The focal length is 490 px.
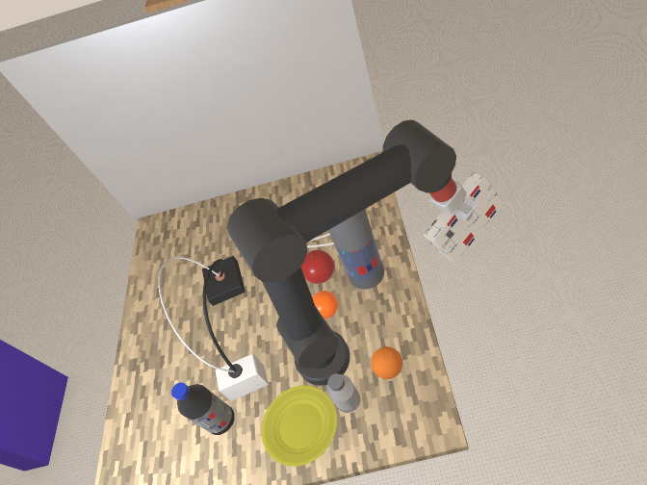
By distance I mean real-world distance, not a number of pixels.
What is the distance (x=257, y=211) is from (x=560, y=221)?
1.708 metres

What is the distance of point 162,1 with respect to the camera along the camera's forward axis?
7.938 feet

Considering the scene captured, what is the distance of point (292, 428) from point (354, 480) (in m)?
0.801

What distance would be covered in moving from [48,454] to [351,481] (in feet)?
4.066

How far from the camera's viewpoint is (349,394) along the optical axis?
0.942 meters

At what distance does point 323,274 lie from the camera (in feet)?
3.800

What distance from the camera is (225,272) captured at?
1268 millimetres

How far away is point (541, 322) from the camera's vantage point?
1799 millimetres

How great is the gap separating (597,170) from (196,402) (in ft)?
6.578

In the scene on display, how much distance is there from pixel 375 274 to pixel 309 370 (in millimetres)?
263

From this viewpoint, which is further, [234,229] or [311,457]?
[311,457]

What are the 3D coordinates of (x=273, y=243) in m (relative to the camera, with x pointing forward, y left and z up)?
(0.707, 0.070, -0.002)

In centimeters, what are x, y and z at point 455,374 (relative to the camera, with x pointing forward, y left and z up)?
(177.5, -48.8, -49.0)

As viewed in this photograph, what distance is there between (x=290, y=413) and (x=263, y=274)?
424mm

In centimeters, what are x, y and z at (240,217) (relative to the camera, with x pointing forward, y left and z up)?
(75.0, 12.5, 3.7)

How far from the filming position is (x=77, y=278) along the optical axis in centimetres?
262.5

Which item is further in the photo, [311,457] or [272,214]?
[311,457]

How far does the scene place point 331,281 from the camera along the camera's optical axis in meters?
1.203

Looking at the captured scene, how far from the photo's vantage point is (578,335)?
1.732 m

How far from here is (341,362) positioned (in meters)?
1.030
